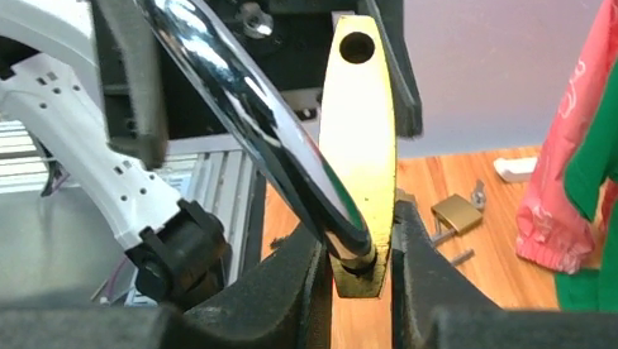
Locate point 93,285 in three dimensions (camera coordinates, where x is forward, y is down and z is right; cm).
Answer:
(72.0, 13.4, -26.0)

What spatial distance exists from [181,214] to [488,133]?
0.527 metres

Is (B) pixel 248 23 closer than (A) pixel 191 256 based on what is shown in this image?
Yes

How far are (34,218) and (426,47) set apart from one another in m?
0.608

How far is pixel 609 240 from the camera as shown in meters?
0.533

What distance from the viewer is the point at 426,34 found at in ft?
2.512

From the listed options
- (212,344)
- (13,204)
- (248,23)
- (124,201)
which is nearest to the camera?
(212,344)

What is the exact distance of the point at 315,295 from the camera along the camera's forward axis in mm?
91

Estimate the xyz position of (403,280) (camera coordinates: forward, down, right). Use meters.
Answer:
(0.091, 0.018, 0.016)

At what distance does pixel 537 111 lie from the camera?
0.843 metres

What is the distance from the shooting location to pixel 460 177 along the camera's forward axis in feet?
2.587

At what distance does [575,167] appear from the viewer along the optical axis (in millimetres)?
480

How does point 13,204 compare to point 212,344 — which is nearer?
point 212,344

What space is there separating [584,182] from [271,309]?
479 mm

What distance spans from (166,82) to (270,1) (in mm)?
51

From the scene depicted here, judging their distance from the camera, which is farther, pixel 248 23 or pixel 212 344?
pixel 248 23

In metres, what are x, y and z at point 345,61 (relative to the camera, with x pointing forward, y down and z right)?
(0.128, -0.027, 0.009)

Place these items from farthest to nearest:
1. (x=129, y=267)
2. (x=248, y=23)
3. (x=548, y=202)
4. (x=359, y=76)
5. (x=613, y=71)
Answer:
1. (x=129, y=267)
2. (x=548, y=202)
3. (x=613, y=71)
4. (x=248, y=23)
5. (x=359, y=76)

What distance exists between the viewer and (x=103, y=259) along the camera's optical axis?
0.752 meters

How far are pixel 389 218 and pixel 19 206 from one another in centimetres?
85.6

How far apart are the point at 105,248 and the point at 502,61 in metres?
0.618

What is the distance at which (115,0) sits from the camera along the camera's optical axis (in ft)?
0.643

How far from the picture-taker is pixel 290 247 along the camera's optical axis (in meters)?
0.109
